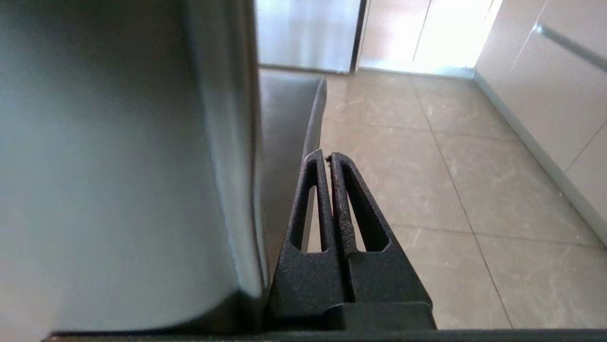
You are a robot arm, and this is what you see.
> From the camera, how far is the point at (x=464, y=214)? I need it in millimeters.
Roughly 1086 millimeters.
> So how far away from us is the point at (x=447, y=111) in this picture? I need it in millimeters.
Around 1674 millimeters.
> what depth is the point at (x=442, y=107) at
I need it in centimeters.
Estimated at 170.0 centimeters.
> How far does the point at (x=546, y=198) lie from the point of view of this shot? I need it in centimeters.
About 117.2 centimeters from the camera.
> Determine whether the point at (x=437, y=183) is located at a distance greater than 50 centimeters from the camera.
Yes
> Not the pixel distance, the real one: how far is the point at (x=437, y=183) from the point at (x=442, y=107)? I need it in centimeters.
~68.0 centimeters
